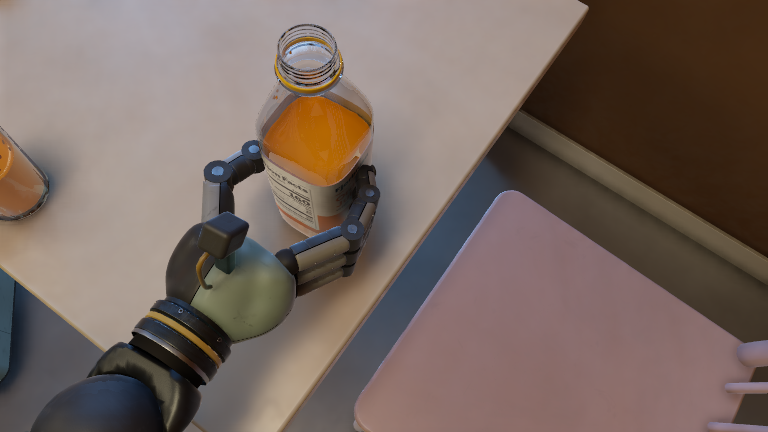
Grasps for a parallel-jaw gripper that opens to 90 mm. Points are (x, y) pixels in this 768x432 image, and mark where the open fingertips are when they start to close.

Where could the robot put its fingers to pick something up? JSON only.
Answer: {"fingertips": [[259, 79], [359, 70]]}

